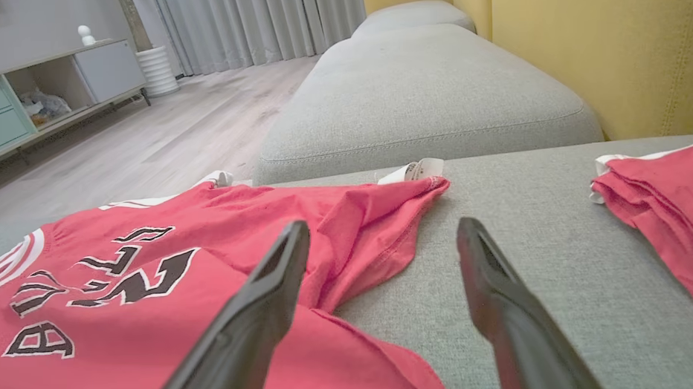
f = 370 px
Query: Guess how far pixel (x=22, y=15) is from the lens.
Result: Around 2.35m.
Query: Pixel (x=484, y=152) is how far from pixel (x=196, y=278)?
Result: Around 0.43m.
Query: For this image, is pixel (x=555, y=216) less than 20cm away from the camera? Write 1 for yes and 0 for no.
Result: 0
